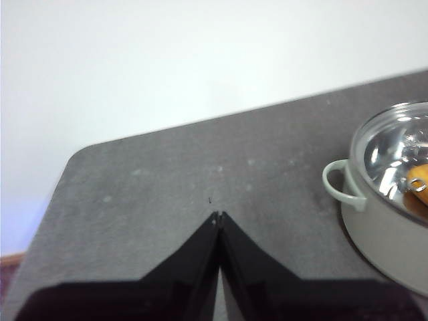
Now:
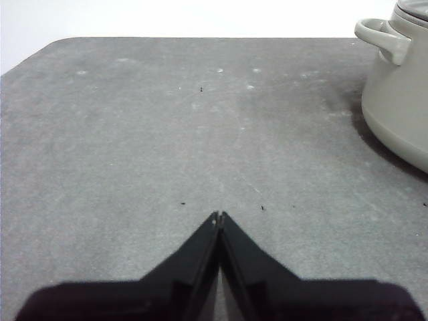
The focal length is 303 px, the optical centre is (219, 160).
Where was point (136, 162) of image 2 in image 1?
hidden
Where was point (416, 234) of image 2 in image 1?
out of view
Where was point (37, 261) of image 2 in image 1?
out of view
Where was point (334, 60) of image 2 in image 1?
[314, 133]
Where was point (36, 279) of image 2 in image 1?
out of view
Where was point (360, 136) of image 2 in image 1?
[346, 238]
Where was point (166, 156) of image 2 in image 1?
hidden
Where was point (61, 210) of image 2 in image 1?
out of view
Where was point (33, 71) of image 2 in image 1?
[68, 205]
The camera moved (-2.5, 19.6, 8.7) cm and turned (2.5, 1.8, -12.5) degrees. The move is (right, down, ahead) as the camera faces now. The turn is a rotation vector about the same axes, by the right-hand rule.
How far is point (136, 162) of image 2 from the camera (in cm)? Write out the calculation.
Match in image 1: hidden, so can't triangulate
Estimated depth ≈ 31.6 cm
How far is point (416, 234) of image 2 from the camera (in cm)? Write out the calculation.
Match in image 1: out of view, so can't triangulate
Estimated depth ≈ 24.5 cm
